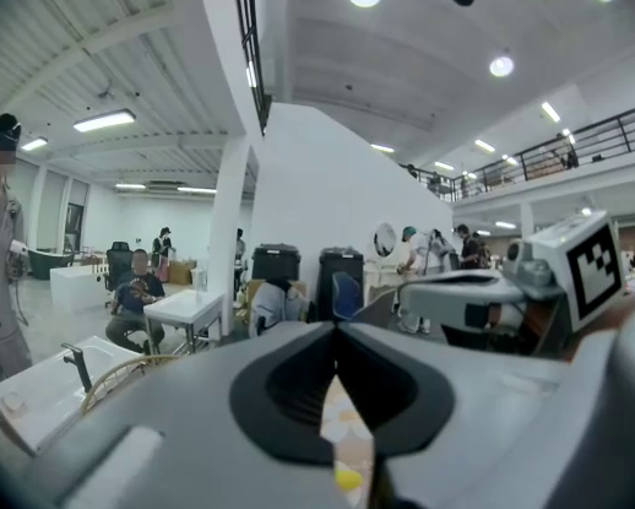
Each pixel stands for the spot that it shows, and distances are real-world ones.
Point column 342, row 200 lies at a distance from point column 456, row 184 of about 16.3 ft.
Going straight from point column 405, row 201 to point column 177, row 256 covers 19.2 ft.
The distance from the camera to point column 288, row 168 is 9.0 ft.
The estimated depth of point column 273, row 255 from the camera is 6.9 ft.
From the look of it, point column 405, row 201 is 10.3 ft from the camera.
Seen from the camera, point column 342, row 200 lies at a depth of 9.5 ft.
